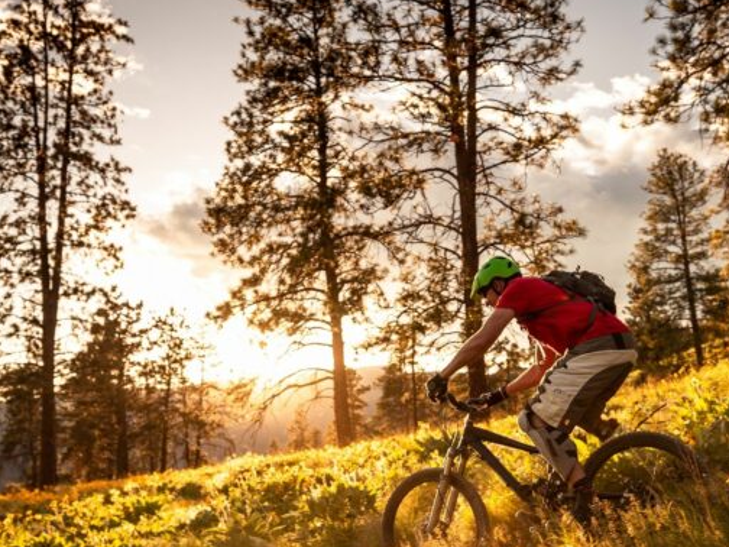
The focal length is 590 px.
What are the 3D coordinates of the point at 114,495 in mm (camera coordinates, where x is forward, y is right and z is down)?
(11835, -4952, 4495)

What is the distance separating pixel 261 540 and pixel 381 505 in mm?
1307

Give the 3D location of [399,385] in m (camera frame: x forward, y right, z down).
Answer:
(46.28, 2.97, 9.12)

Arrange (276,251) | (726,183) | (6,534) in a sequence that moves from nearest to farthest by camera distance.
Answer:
(6,534)
(726,183)
(276,251)

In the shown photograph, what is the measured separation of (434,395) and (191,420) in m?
42.5

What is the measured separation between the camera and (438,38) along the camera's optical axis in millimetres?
13186

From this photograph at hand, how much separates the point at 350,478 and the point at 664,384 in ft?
24.9

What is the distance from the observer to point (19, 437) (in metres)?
42.3

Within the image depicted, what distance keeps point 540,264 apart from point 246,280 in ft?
25.7

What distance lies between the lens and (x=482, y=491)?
19.8ft

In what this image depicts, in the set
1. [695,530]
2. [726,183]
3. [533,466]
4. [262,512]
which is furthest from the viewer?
[726,183]

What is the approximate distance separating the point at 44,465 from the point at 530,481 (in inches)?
659

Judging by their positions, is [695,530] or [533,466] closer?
[695,530]

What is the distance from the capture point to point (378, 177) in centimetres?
1296

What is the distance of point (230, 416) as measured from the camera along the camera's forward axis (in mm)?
16487

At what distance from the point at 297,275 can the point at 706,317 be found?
2518cm

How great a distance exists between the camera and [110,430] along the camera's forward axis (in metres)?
41.6

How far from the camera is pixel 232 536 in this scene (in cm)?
635

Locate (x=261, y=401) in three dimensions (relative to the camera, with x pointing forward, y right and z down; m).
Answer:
(16.33, -2.81, 3.62)

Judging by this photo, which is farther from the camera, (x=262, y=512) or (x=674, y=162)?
(x=674, y=162)

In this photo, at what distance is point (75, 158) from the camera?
62.5 feet

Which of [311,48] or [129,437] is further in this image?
[129,437]

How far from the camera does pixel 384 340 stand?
13.5m
